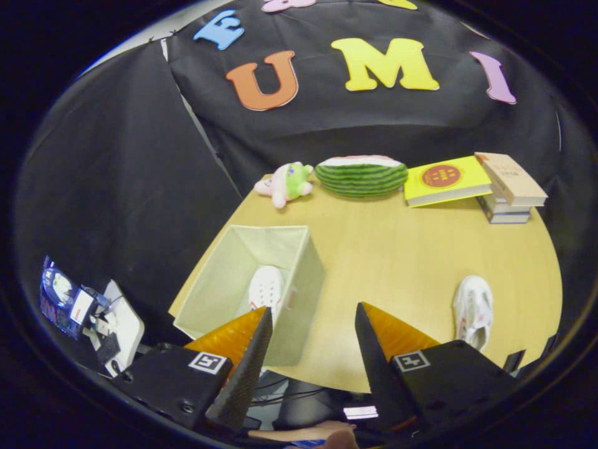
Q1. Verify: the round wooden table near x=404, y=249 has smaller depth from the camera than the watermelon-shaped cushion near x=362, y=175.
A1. Yes.

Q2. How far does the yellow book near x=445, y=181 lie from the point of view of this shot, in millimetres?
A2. About 465 mm.

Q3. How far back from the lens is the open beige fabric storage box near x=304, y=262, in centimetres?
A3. About 33.2 cm.

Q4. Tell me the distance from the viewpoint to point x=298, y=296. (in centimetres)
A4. About 30.8 cm.

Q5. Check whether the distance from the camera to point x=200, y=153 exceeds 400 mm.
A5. Yes.

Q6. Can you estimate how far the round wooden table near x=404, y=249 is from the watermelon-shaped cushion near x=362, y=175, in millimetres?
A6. About 265 mm.

